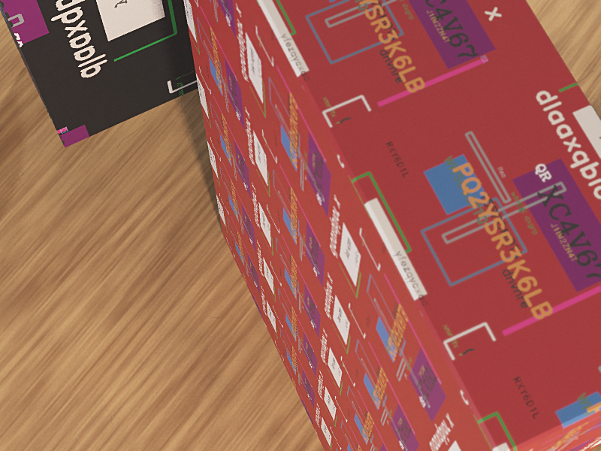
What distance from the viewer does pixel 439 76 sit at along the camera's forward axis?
252mm

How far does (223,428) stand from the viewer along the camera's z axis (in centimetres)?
53.3

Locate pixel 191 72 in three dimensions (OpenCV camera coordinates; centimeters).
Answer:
(-5.5, -7.7, 57.8)

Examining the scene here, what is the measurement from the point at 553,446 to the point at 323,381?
0.580 feet

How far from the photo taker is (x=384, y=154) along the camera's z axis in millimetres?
245

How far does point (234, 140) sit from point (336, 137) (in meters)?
0.146

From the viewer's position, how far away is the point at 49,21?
482 mm

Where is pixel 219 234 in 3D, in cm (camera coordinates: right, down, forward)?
(-4.0, 0.4, 56.8)

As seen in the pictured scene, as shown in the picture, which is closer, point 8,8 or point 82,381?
point 8,8

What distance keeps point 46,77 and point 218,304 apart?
134 mm

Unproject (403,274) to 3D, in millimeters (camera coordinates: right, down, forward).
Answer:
(21, 10, 236)

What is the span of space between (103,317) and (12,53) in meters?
0.155

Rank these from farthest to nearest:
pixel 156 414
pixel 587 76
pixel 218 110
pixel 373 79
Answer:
pixel 587 76, pixel 156 414, pixel 218 110, pixel 373 79

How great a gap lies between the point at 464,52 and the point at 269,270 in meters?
0.207

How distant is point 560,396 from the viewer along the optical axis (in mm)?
226

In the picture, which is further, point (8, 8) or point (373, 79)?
point (8, 8)

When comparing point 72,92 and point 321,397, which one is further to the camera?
point 72,92

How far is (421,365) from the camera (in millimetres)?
254

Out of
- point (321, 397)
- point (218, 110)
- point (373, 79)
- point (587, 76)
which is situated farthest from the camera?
point (587, 76)

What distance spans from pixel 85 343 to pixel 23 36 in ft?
0.495

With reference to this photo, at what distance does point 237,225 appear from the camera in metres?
0.486

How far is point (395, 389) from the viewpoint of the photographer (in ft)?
0.969

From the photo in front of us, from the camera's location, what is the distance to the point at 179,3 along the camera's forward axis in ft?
1.698
